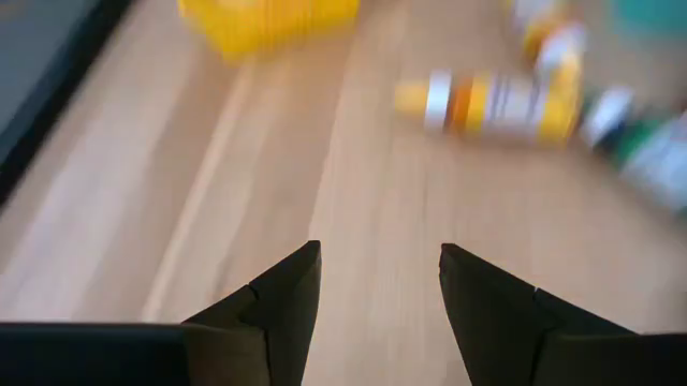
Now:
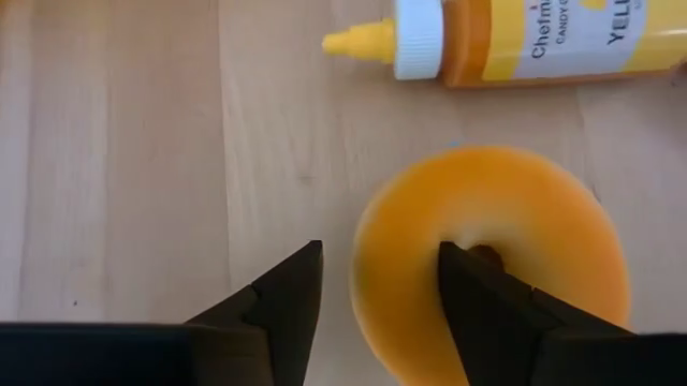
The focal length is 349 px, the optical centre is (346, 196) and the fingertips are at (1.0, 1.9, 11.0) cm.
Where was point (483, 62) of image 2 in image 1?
[464, 124]
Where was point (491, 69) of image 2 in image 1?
[468, 128]
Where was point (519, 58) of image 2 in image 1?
[482, 124]
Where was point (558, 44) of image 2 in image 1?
[501, 120]
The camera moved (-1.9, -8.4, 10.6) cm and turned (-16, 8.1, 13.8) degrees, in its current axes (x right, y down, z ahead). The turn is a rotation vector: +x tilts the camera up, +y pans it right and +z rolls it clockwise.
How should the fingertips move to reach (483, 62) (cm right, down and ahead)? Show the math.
Same point in image 1: (464, 124)
Lens distortion: small
Without the rotation = (464, 124) rotated by (16, -8.1, -13.8) degrees = (387, -5)
Parallax in x = 387 − 483 = -96 px
Pixels from centre = 387 − 346 = 41 px
Depth = (focal length × move right − pixels from centre × move ahead) / parallax = (349 × (-1.9) − 41 × 10.6) / (-96) = (-663.1 − 434.6) / (-96) = -1097.7 / (-96) = 11.4 cm
Right of the camera = (x − centre x) × depth / focal length = (483 − 346) × 11.4 / 349 = 4.5 cm
Down from the camera = (y − centre y) × depth / focal length = (62 − 196) × 11.4 / 349 = -4.4 cm
From the fingertips = (right, down, depth) − fingertips = (4.5, -4.4, 11.4) − (1.0, 1.9, 11.0) = (3.5, -6.3, 0.4) cm
Between the fingers? no
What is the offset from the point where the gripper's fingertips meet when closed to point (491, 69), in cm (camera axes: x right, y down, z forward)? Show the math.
Same point in image 1: (468, 128)
Lens distortion: small
Without the rotation = (468, 128) rotated by (16, -8.1, -13.8) degrees = (392, -1)
Parallax in x = 392 − 491 = -99 px
Pixels from centre = 392 − 346 = 46 px
Depth = (focal length × move right − pixels from centre × move ahead) / parallax = (349 × (-1.9) − 46 × 10.6) / (-99) = (-663.1 − 487.6) / (-99) = -1150.7 / (-99) = 11.6 cm
Right of the camera = (x − centre x) × depth / focal length = (491 − 346) × 11.6 / 349 = 4.8 cm
Down from the camera = (y − centre y) × depth / focal length = (69 − 196) × 11.6 / 349 = -4.2 cm
From the fingertips = (right, down, depth) − fingertips = (4.8, -4.2, 11.6) − (1.0, 1.9, 11.0) = (3.8, -6.1, 0.6) cm
Between the fingers? no
